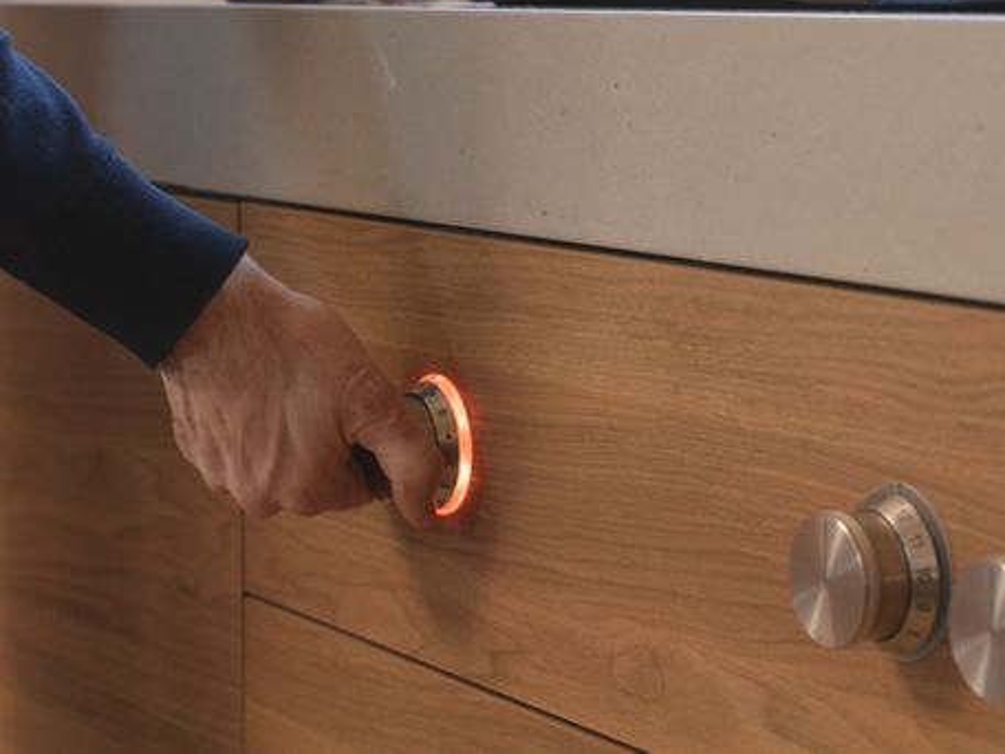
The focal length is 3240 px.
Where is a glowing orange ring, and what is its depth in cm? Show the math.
Location: (461, 439)
Endpoints: (448, 378), (461, 508)
Apparent size = sqrt((461 - 448)^2 + (508 - 378)^2) = 131 px
Actual size ≈ 5.6 cm
Distance = focal length * actual size / apparent size = 3240 * 5.6 / 131 = 138.5 cm
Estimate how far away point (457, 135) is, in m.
1.375
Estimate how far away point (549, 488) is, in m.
1.347
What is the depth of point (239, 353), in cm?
138.4
